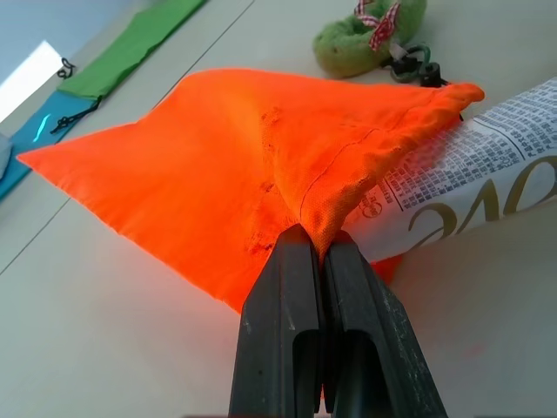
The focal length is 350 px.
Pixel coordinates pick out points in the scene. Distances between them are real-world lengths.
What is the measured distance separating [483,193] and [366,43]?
5.15 inches

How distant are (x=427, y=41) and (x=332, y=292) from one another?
18.6 cm

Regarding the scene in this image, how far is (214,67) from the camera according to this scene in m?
0.30

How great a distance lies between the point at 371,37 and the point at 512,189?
128 millimetres

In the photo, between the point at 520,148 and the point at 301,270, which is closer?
the point at 301,270

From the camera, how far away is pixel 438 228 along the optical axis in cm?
11.1

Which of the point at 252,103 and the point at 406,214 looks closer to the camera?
the point at 406,214

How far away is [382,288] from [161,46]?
431 mm

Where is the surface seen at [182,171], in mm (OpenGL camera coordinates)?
(-51, 20, -185)

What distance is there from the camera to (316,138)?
0.12 m

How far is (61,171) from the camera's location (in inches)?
7.75

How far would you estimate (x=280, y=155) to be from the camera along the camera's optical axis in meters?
0.12

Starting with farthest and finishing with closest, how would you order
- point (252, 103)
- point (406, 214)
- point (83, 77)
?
point (83, 77), point (252, 103), point (406, 214)

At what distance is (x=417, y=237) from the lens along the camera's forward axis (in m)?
0.11

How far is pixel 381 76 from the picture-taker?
200 millimetres

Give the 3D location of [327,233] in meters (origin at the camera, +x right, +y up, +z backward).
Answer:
(0.012, -0.006, -0.084)

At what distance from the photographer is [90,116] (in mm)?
378

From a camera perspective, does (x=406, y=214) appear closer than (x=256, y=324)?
No

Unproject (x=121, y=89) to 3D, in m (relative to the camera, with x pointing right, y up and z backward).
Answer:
(-0.176, 0.136, -0.385)

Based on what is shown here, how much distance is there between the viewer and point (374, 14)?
209 mm

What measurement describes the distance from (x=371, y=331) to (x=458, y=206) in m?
0.07

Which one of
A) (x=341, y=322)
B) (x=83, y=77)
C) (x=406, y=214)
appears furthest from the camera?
(x=83, y=77)

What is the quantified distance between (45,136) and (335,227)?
0.43m
